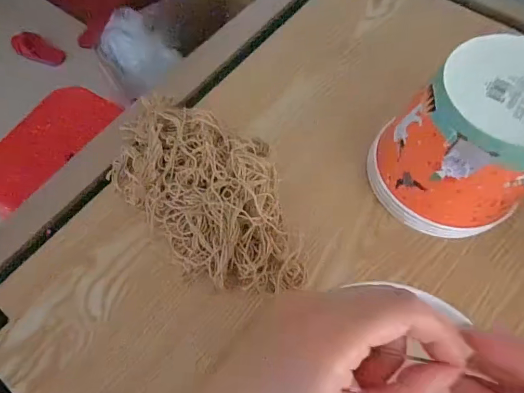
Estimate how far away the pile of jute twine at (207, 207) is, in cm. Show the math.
Opposite edges: (111, 165), (305, 274)
Physical size ≈ 25.6 cm
Size in the image = √((305 − 111)² + (274 − 165)²) = 223 px
Focal length ≈ 390 px
Distance = focal length × physical size ÷ size in the image = 390 × 25.6 ÷ 223 = 44.8 cm
